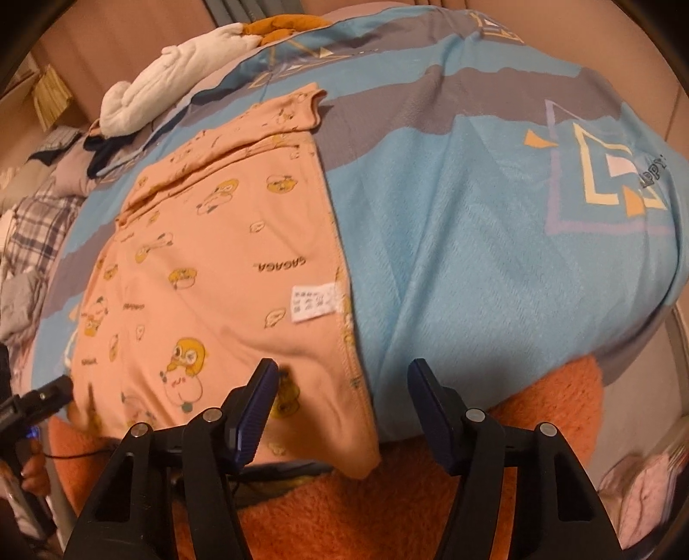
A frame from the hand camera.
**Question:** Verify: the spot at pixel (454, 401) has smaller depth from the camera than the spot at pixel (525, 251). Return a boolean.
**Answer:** True

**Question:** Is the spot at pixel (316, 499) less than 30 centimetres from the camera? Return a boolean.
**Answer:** True

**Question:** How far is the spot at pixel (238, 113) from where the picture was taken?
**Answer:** Approximately 36 centimetres

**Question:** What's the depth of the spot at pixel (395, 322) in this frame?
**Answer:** Approximately 12 centimetres

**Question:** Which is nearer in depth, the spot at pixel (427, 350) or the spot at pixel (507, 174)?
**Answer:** The spot at pixel (427, 350)

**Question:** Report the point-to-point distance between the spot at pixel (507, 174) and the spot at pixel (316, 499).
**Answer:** Approximately 25 centimetres

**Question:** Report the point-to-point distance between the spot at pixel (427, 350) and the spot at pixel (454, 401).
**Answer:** Approximately 3 centimetres

